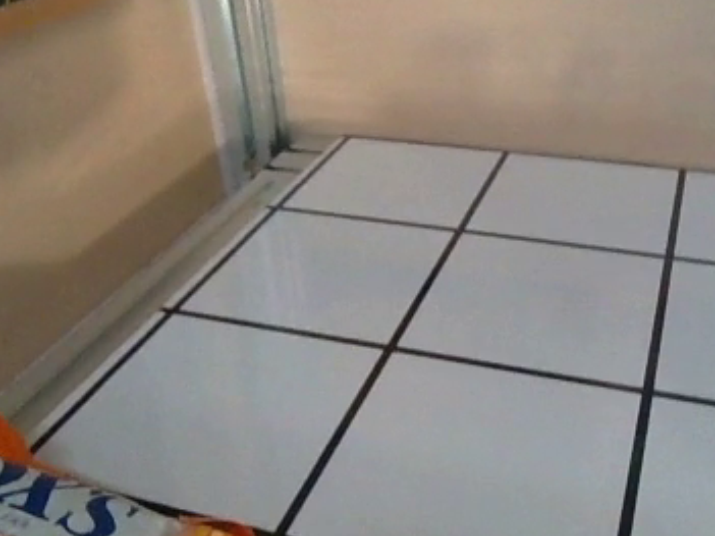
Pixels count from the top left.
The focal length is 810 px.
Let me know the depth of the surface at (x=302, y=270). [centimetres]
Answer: Approximately 37.4 cm.
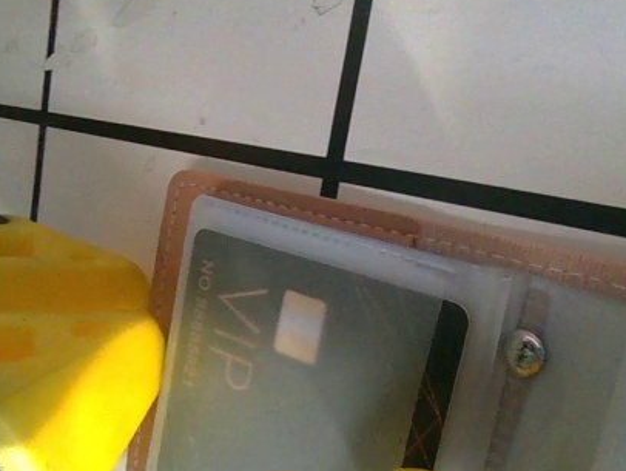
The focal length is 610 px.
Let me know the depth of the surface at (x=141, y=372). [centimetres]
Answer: Approximately 11.5 cm.
